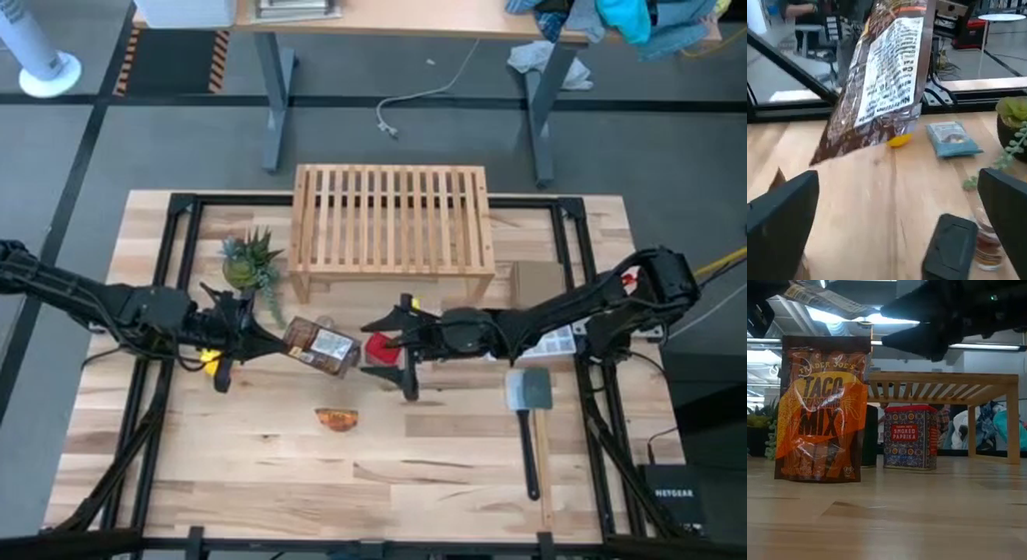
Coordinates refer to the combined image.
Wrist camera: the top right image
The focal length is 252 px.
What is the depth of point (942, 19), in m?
0.253
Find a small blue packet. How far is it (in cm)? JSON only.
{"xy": [951, 136], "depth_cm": 42.0}
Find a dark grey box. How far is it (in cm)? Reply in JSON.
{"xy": [951, 245], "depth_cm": 18.5}
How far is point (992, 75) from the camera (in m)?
2.640
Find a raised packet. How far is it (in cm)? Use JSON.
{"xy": [881, 78], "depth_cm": 12.4}
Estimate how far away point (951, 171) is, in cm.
37.5
